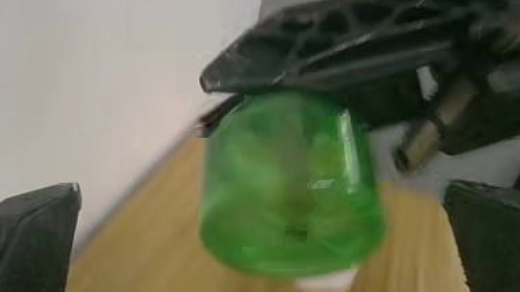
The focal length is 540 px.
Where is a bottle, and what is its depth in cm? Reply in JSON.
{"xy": [292, 190], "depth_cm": 11.6}
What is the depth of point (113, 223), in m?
0.419
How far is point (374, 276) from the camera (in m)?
0.416
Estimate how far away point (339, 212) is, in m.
0.118
